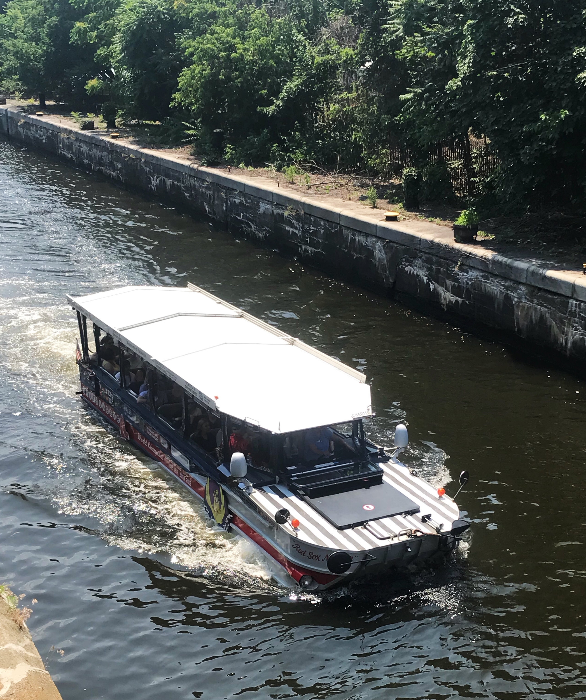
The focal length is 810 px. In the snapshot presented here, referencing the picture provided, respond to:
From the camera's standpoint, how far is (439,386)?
1526cm

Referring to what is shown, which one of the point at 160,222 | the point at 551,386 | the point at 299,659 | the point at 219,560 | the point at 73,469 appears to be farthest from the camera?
the point at 160,222

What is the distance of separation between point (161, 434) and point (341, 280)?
10.9 meters

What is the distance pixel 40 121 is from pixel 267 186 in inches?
803

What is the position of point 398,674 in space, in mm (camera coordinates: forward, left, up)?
(8398, -1096, -3362)

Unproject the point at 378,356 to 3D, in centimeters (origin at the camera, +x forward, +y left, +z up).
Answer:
(1666, -175, -14)

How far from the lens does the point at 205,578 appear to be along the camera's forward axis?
9.97 meters

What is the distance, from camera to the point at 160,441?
1209 centimetres

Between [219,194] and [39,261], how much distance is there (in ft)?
22.5

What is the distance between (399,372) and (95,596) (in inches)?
317

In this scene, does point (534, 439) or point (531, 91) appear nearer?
point (534, 439)

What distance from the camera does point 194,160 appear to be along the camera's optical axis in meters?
29.8

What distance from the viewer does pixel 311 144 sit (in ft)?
90.5

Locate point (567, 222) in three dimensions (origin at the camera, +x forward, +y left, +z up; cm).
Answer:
(1883, -637, 297)

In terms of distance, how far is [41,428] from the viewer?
45.5 ft

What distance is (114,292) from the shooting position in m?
14.5

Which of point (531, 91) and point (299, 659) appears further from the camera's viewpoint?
point (531, 91)

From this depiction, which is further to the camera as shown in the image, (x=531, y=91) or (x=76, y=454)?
(x=531, y=91)

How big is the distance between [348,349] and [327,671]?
9.27 m

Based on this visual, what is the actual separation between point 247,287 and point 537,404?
29.9 feet

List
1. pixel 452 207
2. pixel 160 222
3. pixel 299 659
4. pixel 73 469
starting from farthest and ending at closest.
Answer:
pixel 160 222
pixel 452 207
pixel 73 469
pixel 299 659

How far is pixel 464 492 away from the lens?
11766 mm

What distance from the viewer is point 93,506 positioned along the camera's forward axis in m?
11.6
